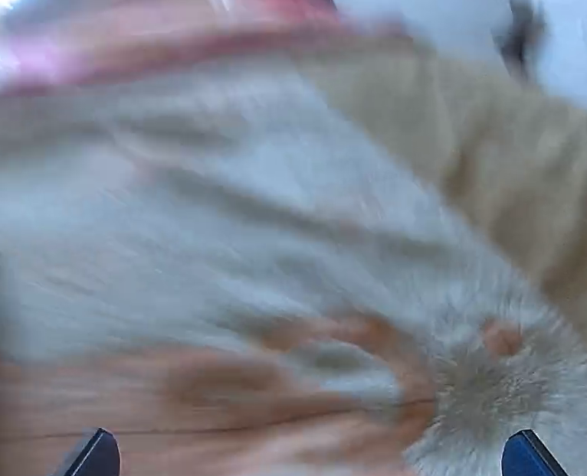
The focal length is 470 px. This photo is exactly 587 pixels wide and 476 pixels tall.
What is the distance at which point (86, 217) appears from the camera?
12.30 inches

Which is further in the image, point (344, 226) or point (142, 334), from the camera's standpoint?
point (344, 226)

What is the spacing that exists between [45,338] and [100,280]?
4.9 centimetres

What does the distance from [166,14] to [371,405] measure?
114.7 cm

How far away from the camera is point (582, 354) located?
0.616 ft

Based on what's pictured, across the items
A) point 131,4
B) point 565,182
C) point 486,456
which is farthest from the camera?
point 131,4

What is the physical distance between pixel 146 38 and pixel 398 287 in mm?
701

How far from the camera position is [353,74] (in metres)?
0.551

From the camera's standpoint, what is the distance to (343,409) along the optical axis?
6.98 inches

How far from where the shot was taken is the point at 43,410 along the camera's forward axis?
0.180 meters

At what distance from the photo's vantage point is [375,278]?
0.771 feet

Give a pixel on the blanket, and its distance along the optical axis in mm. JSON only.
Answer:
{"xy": [237, 230], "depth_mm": 276}

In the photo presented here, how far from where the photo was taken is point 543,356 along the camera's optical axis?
190mm

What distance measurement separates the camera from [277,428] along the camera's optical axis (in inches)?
6.76

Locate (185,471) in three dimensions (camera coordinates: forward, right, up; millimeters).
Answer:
(156, -41, -86)

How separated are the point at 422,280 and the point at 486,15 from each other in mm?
1417

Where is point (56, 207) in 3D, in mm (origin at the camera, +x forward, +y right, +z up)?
(333, -183, 28)

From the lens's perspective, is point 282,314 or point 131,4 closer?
point 282,314
